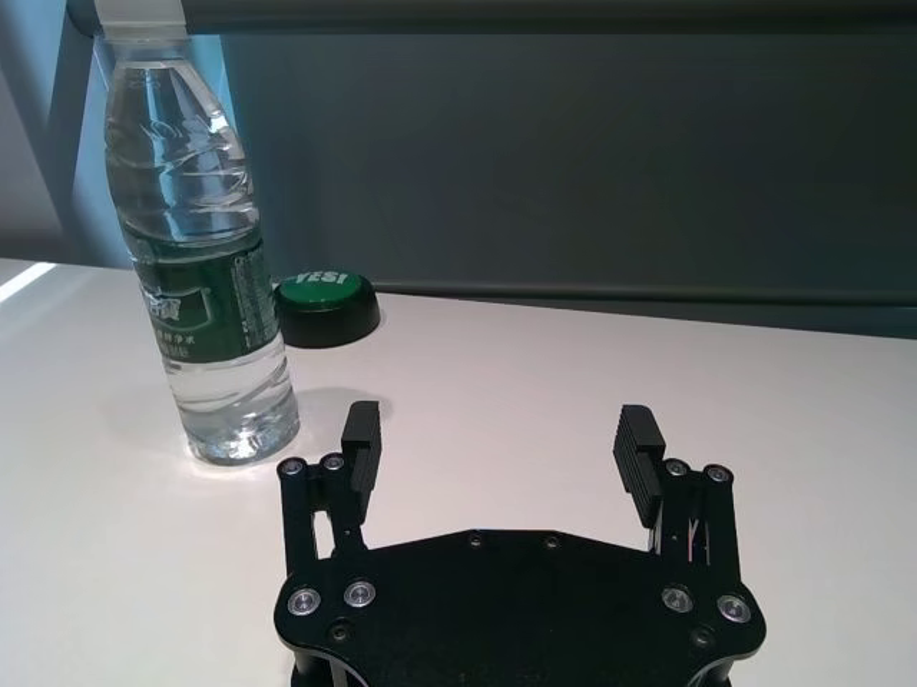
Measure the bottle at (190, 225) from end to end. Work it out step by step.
True size: about 20.4 cm
Opposite edges: (142, 41), (253, 460)
Apparent size = sqrt((253 - 142)^2 + (460 - 41)^2) = 433 px
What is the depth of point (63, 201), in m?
0.622
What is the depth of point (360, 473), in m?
0.147
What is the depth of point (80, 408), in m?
0.360
